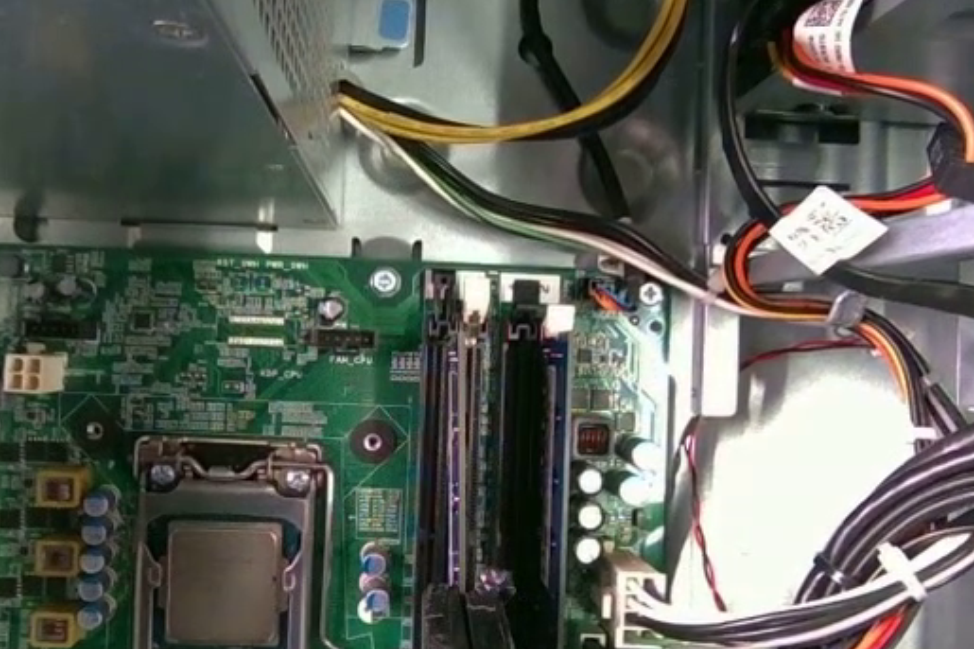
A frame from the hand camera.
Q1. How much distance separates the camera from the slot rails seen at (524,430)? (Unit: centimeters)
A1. about 19.3 cm

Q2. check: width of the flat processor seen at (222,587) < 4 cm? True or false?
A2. true

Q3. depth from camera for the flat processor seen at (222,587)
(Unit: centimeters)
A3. about 19.5 cm

